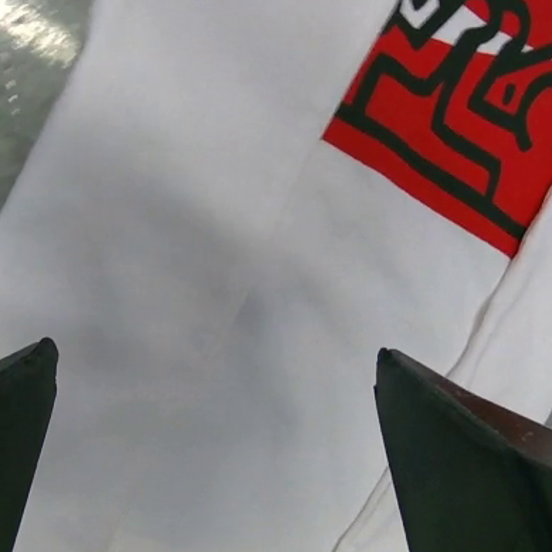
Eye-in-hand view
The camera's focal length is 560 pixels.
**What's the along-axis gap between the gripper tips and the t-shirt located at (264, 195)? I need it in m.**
around 0.092 m

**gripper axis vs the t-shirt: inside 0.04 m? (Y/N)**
Y

